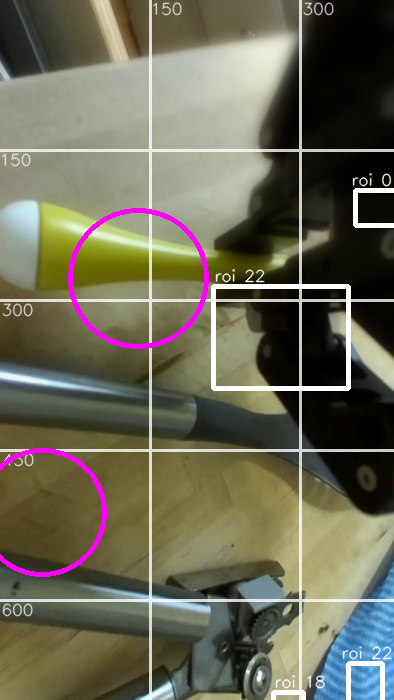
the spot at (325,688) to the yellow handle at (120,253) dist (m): 0.31
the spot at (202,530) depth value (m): 0.20
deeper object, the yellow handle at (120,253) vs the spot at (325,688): spot at (325,688)
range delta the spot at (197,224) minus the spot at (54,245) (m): 0.06
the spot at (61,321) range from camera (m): 0.15
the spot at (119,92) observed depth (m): 0.15
